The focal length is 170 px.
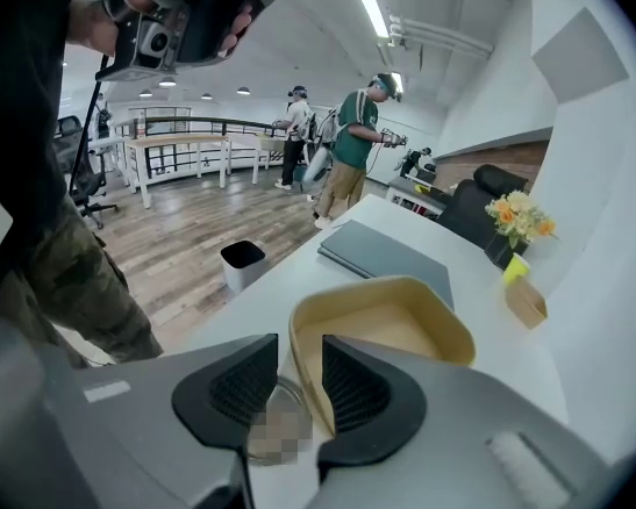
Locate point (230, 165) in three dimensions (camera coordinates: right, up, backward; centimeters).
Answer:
(-167.6, 175.2, -296.6)

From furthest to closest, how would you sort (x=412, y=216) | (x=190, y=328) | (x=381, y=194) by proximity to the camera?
(x=381, y=194), (x=190, y=328), (x=412, y=216)

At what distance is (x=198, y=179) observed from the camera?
2.451 meters

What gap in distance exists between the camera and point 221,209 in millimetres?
1827

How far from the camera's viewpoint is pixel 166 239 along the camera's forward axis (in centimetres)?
120.8

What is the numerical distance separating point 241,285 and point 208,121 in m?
3.100

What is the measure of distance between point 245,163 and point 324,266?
4015mm

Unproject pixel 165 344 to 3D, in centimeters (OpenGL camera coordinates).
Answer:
(-76.4, -47.1, -65.2)

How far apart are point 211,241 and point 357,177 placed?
143.9 centimetres

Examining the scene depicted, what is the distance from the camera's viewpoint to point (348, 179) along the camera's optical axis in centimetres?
152.8

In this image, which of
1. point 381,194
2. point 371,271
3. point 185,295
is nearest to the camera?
point 371,271

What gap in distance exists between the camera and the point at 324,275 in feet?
0.779

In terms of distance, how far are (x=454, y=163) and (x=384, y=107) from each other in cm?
355.3

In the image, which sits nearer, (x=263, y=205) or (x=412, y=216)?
(x=412, y=216)

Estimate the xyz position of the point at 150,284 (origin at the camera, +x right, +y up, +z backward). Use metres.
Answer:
(-1.095, -0.204, -0.861)

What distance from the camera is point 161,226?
4.344 feet

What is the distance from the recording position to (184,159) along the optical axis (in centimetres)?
240.6

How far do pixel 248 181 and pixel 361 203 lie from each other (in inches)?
111.13

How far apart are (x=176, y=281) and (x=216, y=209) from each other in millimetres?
1124

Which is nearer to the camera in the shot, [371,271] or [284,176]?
[371,271]

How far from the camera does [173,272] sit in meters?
1.001

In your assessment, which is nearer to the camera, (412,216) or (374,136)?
(412,216)

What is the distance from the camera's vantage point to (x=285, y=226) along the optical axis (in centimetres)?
186.4
